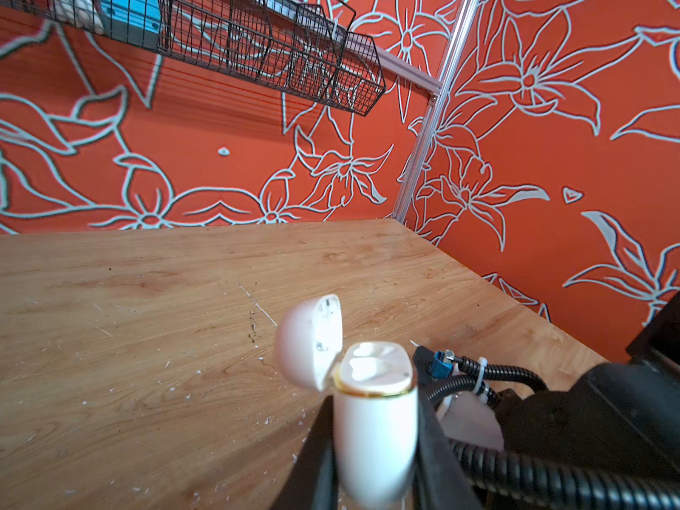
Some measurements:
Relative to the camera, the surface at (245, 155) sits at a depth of 61 cm.
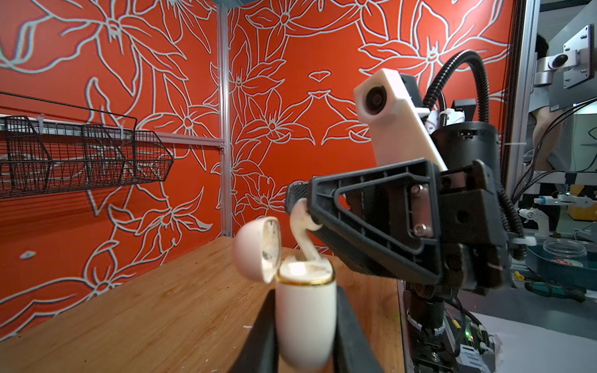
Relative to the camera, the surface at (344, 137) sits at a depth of 78 cm.
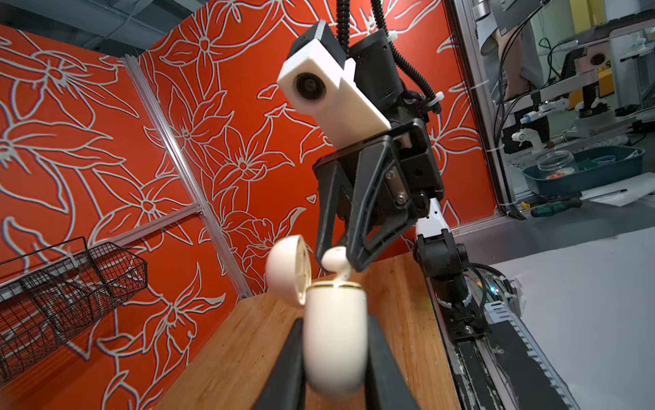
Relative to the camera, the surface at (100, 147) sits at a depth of 66 cm.
